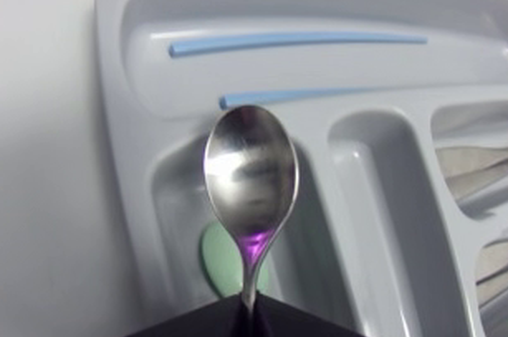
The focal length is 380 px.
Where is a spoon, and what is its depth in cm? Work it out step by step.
Position in the image: (252, 156)
Endpoints: (217, 216), (296, 196)
Span in pixels = √((296 − 217)² + (216 − 196)²) = 81 px
Actual span ≈ 2.3 cm
Depth = focal length × actual span ÷ span in pixels = 380 × 2.3 ÷ 81 = 10.8 cm
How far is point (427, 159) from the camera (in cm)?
13.9
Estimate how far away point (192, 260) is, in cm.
14.6
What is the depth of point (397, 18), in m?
0.212
